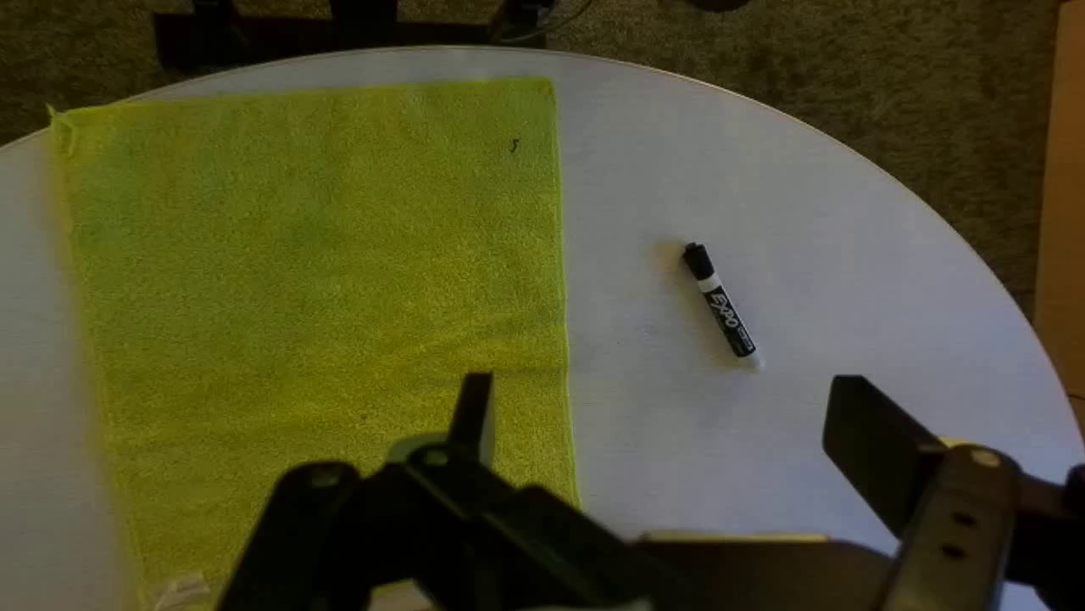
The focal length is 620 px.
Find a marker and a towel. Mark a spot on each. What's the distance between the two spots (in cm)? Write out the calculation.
Marker: pixel (722, 305), depth ≈ 49.6 cm
Towel: pixel (322, 254), depth ≈ 42.4 cm
Gap in the image plane ≈ 29.5 cm
Depth gap = 49.6 − 42.4 = 7.2 cm
Total distance = √(gap in the image plane² + depth gap²) = √(29.5² + 7.2²) = 30.4 cm
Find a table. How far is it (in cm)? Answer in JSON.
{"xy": [662, 154], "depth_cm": 47.0}
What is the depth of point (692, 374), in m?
0.51
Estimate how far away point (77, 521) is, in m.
0.42
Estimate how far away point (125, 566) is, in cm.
42.9
